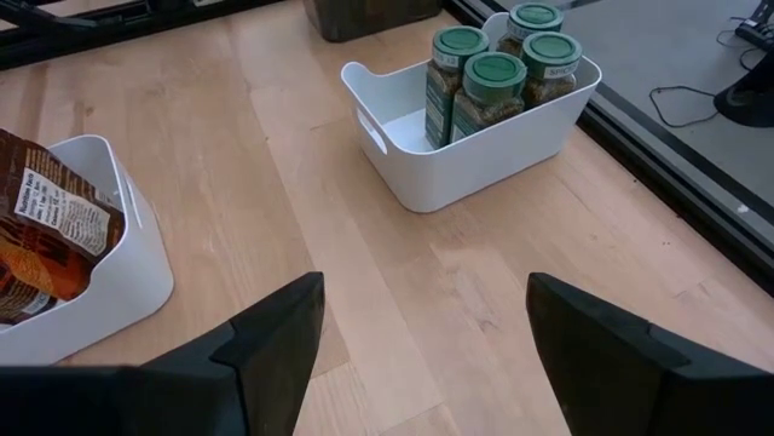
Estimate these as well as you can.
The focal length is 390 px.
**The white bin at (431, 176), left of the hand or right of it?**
Right.

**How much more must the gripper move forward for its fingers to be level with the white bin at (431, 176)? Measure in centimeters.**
19.7 cm.

